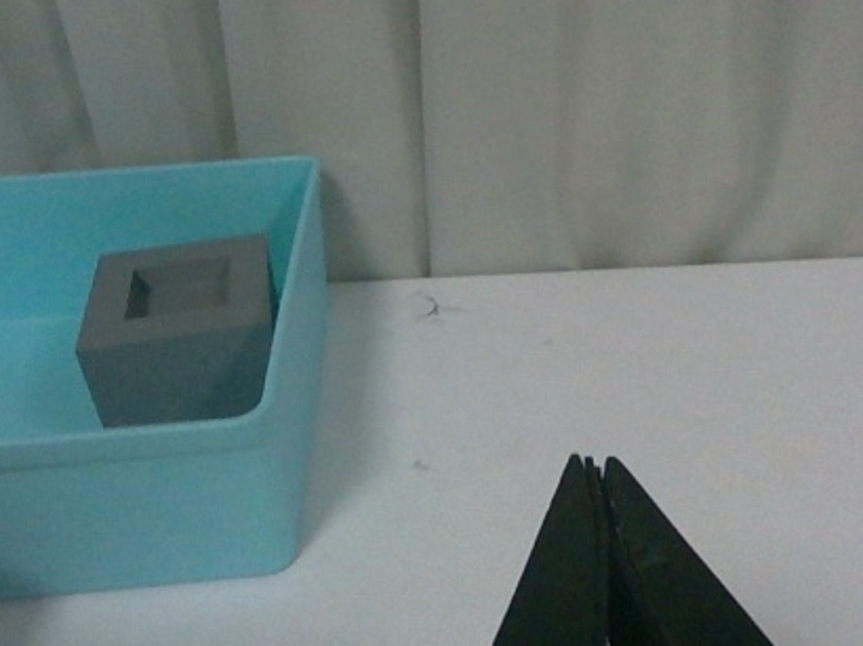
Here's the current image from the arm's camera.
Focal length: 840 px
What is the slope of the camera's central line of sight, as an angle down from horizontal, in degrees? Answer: 37
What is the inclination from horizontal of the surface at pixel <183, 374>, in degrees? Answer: 86
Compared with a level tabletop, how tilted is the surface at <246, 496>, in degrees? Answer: 86
